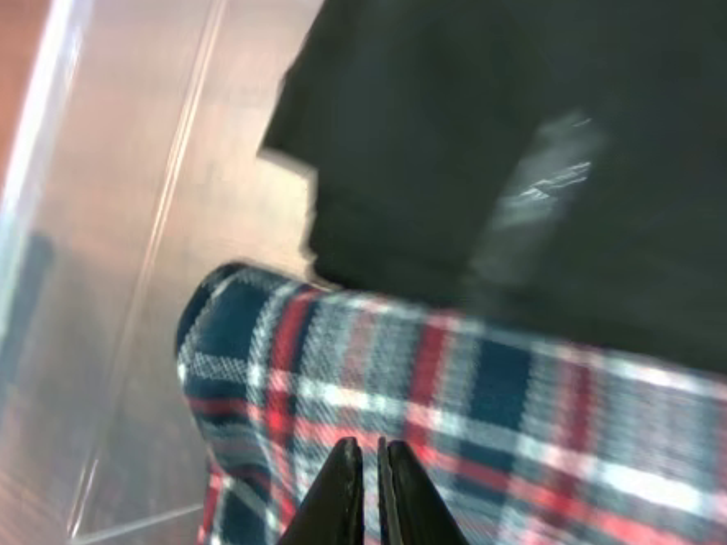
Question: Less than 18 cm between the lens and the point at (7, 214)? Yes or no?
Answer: No.

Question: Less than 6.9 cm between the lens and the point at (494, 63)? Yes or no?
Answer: No.

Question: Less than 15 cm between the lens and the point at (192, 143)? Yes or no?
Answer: No.

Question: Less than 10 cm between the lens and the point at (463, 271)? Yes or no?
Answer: No.

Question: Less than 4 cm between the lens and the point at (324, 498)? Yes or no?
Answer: No.

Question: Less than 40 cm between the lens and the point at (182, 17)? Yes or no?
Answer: Yes.

